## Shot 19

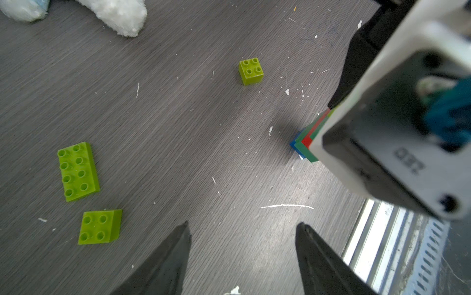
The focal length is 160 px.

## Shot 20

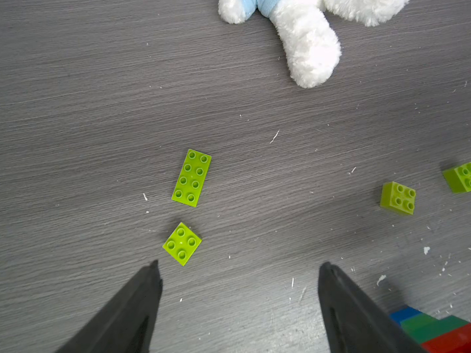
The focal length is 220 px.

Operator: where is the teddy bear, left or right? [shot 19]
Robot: left
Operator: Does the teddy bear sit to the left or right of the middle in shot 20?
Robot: right
